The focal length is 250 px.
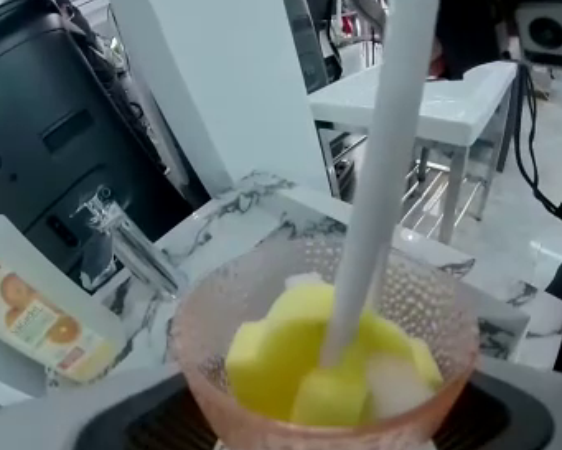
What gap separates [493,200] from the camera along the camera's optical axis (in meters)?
1.16

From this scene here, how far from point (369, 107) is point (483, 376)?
1.936ft

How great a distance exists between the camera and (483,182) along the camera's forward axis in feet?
3.21

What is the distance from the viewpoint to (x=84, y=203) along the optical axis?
0.769ft

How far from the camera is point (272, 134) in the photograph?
441mm

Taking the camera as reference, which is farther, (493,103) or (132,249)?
(493,103)

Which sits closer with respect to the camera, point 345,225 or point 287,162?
point 345,225

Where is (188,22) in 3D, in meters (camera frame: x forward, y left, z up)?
(0.281, 0.131, 0.273)

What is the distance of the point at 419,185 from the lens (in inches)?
43.89

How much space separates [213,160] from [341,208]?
0.838 feet

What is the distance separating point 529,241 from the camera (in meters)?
0.90

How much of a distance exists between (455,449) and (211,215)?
1.263 ft

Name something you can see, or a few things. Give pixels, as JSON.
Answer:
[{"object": "soap bottle", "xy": [10, 289]}, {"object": "white stem", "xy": [376, 149]}]

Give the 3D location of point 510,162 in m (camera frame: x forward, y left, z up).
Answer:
(1.311, -1.596, 0.471)

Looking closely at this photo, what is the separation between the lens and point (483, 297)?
164 mm

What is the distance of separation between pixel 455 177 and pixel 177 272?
22.85 inches

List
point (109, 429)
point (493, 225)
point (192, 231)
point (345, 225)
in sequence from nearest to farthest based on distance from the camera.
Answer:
point (109, 429) < point (345, 225) < point (192, 231) < point (493, 225)

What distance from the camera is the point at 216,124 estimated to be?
37.1cm
